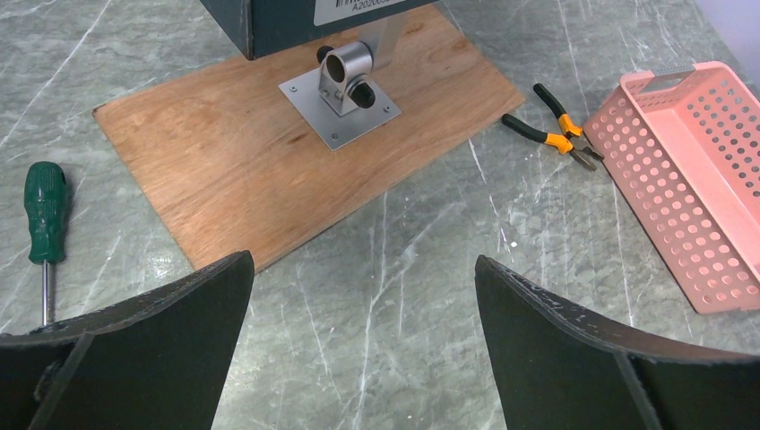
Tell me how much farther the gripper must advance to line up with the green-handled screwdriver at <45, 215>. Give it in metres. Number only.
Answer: 0.114
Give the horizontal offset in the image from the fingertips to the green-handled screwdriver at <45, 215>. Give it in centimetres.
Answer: left by 26.6
